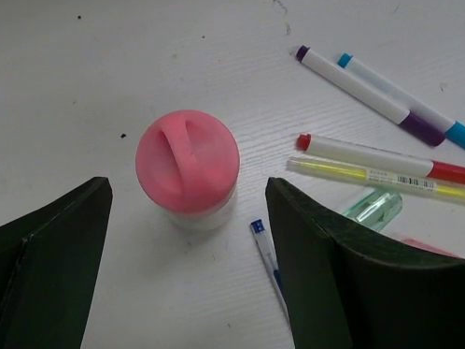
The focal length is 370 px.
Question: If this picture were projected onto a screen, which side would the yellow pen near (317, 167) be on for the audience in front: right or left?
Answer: Right.

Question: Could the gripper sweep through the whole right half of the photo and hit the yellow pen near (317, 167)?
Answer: Yes.

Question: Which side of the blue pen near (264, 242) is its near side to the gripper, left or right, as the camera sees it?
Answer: Left.

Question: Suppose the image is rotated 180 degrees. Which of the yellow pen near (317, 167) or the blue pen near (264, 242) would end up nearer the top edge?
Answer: The blue pen.

